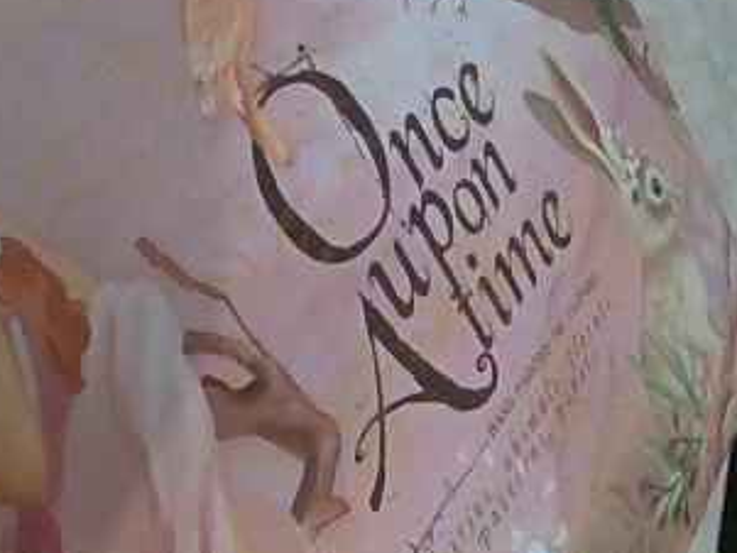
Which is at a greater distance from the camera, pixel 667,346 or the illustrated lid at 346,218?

Pixel 667,346

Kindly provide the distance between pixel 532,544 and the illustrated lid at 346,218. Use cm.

Around 6.2 cm

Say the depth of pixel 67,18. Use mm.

Around 108 mm

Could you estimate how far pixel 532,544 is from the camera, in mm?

Around 155 mm

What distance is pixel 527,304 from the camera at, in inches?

Around 6.5 in

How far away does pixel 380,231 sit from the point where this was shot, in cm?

Around 14.1 cm

